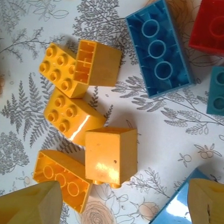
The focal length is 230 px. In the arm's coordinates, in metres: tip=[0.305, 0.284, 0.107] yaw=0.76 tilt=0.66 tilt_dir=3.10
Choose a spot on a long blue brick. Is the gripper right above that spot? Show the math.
Long blue brick: pixel (166, 223)
Spot straight below the gripper: (180, 151)
Error right in the image ≈ -0.003 m
Error up in the image ≈ -0.043 m
Image right, in the arm's axes = (cos(yaw), sin(yaw)) = (cos(0.76), sin(0.76)) = (0.725, 0.689)
Image up, in the arm's axes = (-sin(yaw), cos(yaw)) = (-0.689, 0.725)
Move = error right * image right + error up * image up = -0.003 * (0.725, 0.689) + (-0.043) * (-0.689, 0.725) = (0.027, -0.033) m
New position = tip + move = (0.305, 0.284) + (0.027, -0.033) = (0.332, 0.251) m
Length of the move = sqrt(0.027^2 + (-0.033)^2) = 0.043 m
Lined up (within 0.02 m)? 0.043 >= 0.02, so no
